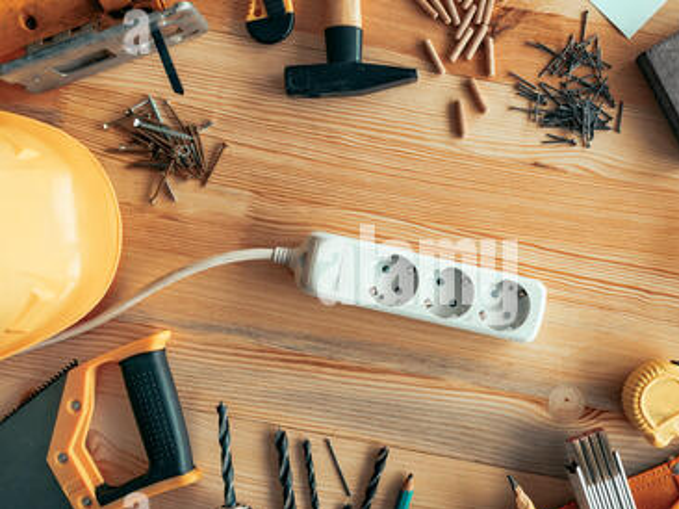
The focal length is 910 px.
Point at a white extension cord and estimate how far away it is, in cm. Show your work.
Location: (381, 285)
Edges: (25, 352), (544, 292)
Span in pixels = sqrt((544 - 25)^2 + (352 - 292)^2) = 522 px
Physical span: about 38.5 cm
Distance = focal length * physical span / span in pixels = 910 * 38.5 / 522 = 67.1 cm
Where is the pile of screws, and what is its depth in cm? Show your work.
Location: (572, 91)
Edges: (572, 145), (583, 13)
Span in pixels = sqrt((583 - 572)^2 + (145 - 13)^2) = 132 px
Physical span: about 10.1 cm
Distance = focal length * physical span / span in pixels = 910 * 10.1 / 132 = 69.6 cm
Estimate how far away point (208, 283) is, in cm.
68.8
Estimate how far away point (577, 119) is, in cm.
69.1
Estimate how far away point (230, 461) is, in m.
0.69
